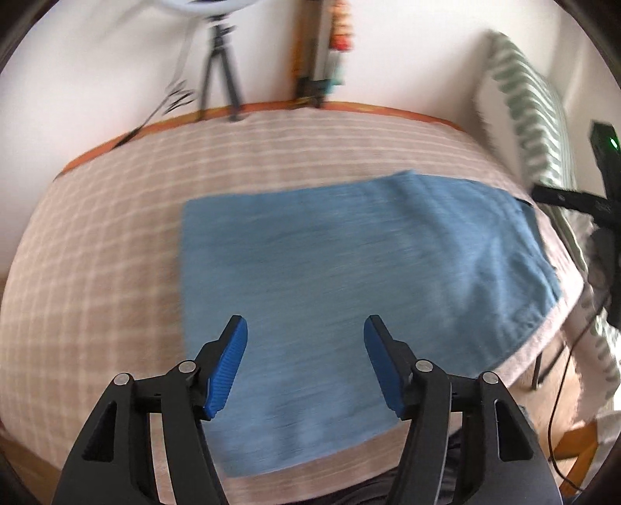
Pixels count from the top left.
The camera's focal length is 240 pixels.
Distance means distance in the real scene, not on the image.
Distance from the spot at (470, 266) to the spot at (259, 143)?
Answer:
approx. 336 millimetres
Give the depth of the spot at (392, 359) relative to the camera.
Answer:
approx. 82 millimetres
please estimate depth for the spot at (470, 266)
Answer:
approx. 223 millimetres
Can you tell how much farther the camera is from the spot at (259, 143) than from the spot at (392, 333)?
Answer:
approx. 155 millimetres
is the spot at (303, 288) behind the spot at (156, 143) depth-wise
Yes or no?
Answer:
no
